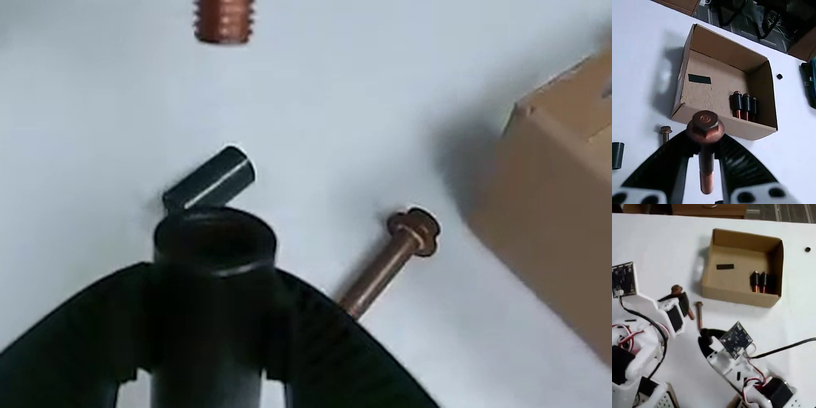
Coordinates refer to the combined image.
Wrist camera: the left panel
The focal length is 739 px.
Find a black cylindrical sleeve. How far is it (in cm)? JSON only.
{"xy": [209, 355], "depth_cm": 12.5}
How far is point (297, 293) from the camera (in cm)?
13.1
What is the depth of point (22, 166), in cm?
29.4
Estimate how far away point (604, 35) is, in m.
0.364
